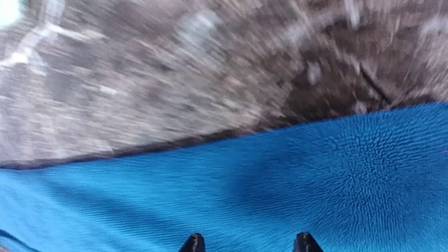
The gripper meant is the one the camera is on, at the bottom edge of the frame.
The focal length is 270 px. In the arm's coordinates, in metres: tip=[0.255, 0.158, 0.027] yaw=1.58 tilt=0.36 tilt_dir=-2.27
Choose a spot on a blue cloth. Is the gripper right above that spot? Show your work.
Blue cloth: pixel (374, 184)
Spot straight below the gripper: (260, 222)
Gap right in the picture ≈ 0.044 m
Gap up in the picture ≈ 0.023 m
Picture right, in the arm's axes = (cos(yaw), sin(yaw)) = (cos(1.58), sin(1.58)) = (-0.009, 1.000)
Picture up, in the arm's axes = (-sin(yaw), cos(yaw)) = (-1.000, -0.009)
Move = gap right × picture right + gap up × picture up = 0.044 × (-0.009, 1.000) + 0.023 × (-1.000, -0.009) = (-0.023, 0.044) m
New position = tip + move = (0.255, 0.158) + (-0.023, 0.044) = (0.232, 0.202) m
Length of the move = √((-0.023)² + 0.044²) = 0.050 m
Lined up (within 0.02 m)? 0.050 ≥ 0.02, so no
